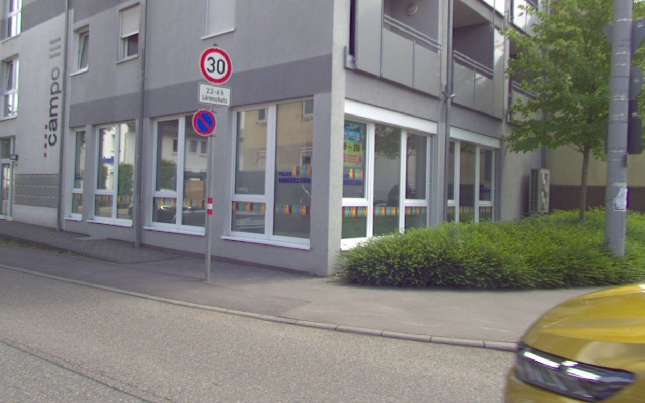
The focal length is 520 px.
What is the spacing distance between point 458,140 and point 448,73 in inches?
73.3

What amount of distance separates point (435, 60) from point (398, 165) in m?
2.48

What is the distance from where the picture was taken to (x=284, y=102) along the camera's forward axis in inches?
376

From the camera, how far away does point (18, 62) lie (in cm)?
1713

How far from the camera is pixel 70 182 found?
14851 mm

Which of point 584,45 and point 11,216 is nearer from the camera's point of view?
point 584,45

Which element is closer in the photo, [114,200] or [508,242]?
[508,242]

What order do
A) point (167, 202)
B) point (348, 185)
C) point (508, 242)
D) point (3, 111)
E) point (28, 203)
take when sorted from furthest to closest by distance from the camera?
point (3, 111)
point (28, 203)
point (167, 202)
point (348, 185)
point (508, 242)

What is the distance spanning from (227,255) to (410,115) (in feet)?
15.4

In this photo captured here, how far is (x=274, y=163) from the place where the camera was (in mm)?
9717

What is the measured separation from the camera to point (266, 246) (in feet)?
31.5

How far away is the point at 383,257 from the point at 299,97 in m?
3.13

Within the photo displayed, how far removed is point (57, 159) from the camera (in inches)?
595

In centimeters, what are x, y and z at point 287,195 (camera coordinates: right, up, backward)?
(-65, 12, -956)

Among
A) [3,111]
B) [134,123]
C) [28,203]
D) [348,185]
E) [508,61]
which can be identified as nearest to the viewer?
[348,185]

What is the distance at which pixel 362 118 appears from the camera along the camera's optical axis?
9707 mm

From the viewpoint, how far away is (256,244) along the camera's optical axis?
9715mm

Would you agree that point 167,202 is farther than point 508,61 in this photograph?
No

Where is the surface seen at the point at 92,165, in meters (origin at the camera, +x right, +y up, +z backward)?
(-6.45, 0.97, -13.98)

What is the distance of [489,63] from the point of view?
1427 centimetres

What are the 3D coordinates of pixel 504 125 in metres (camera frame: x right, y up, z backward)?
(5.19, 2.15, -15.18)

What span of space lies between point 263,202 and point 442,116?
4800 millimetres

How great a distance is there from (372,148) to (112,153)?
962 cm
